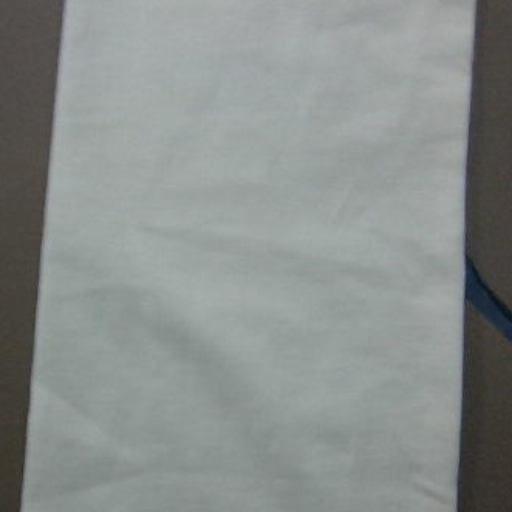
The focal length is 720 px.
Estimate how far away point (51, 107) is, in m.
0.231
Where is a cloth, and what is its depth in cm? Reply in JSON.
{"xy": [238, 505], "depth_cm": 20.9}
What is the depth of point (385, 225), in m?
0.217
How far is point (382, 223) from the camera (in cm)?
21.7
